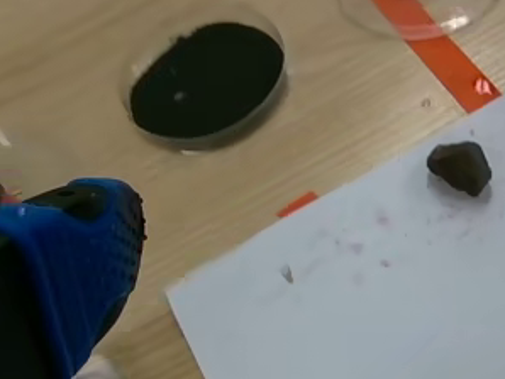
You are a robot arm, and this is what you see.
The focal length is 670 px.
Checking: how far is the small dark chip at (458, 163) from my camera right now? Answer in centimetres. Looks like 29.0 cm.
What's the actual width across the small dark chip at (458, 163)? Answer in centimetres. Roughly 2.7 cm.
